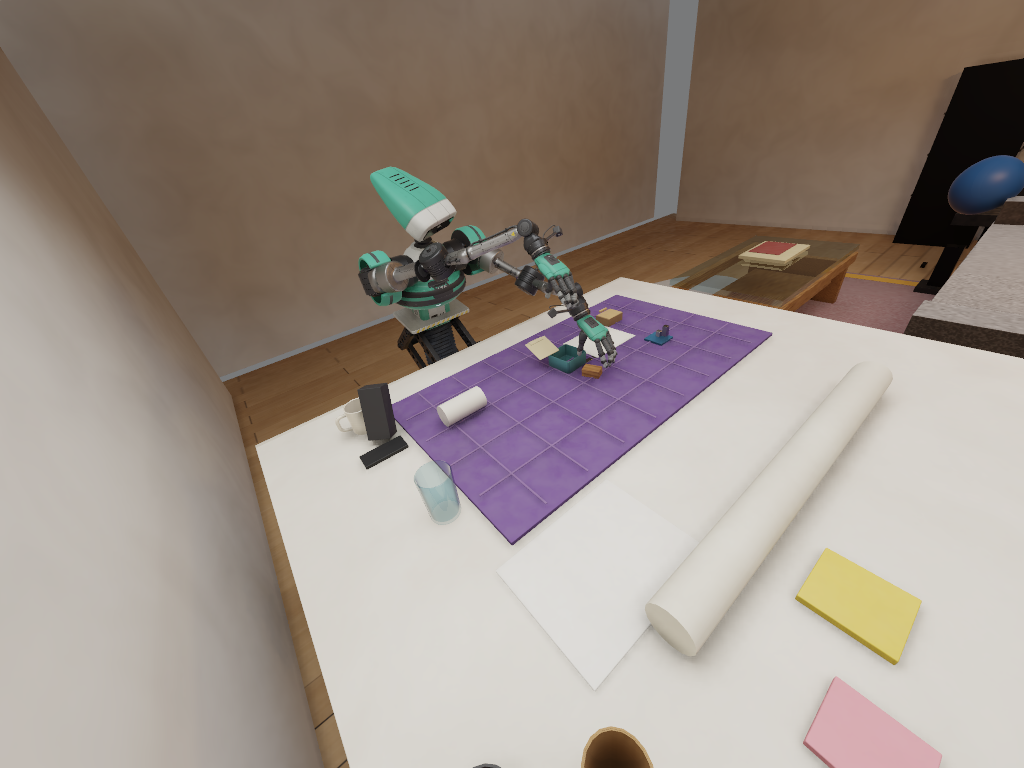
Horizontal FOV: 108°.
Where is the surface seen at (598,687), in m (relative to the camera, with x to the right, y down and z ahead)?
(0.133, 0.468, 0.578)

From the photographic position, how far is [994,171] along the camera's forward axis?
244.7 cm

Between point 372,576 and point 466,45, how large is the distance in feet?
15.325

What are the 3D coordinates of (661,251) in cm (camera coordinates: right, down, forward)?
(190.6, -168.9, 478.2)

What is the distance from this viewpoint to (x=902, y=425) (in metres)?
0.935

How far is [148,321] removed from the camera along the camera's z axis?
183.6cm

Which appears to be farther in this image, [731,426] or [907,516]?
[731,426]

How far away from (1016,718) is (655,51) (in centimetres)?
691.5

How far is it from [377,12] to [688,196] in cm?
461.3

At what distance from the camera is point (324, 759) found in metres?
1.116

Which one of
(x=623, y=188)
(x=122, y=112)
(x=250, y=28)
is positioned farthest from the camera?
(x=623, y=188)

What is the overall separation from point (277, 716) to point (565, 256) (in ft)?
16.745

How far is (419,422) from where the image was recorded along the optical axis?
3.884 ft

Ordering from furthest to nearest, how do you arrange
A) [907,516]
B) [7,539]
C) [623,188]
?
[623,188] > [907,516] > [7,539]

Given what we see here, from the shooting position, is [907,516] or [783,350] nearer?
[907,516]

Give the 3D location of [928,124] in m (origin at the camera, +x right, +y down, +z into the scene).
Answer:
(4.084, -2.544, 3.678)

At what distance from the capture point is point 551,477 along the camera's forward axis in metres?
0.926

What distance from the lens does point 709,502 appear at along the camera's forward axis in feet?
2.705

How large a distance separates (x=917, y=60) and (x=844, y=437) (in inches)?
205.93

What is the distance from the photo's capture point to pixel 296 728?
106.1cm

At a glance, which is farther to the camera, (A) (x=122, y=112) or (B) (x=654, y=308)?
(A) (x=122, y=112)

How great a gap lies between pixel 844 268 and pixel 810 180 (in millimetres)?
2702

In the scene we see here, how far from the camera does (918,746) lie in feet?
1.566
